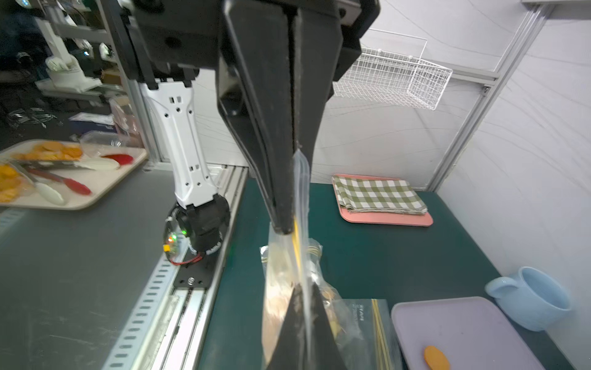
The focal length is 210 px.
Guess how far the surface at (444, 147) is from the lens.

77.3cm or so.

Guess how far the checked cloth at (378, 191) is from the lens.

76.4cm or so.

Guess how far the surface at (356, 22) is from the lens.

10.1cm or so.

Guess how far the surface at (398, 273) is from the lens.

53.1cm or so.

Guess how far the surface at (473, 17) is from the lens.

56.0cm or so.

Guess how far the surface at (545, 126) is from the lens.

52.0cm or so.

